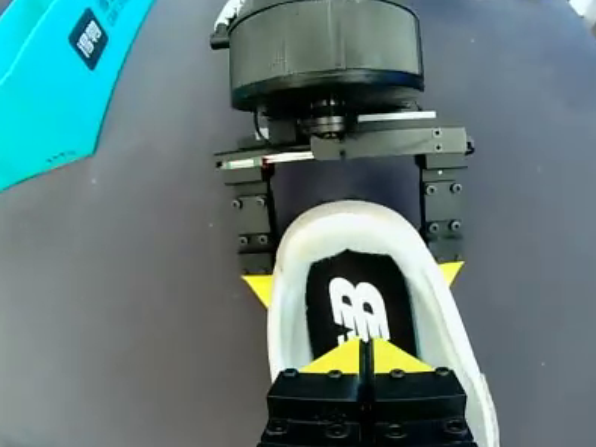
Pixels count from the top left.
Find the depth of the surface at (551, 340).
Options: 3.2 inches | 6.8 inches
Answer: 6.8 inches
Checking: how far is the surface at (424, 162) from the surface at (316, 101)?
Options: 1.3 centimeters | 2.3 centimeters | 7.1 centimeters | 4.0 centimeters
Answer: 7.1 centimeters
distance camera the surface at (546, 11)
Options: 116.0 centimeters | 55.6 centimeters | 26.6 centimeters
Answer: 26.6 centimeters
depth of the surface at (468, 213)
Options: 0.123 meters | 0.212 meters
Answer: 0.212 meters
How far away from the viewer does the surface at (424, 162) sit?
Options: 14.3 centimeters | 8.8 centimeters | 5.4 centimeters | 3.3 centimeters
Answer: 14.3 centimeters
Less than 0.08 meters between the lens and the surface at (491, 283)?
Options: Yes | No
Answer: No
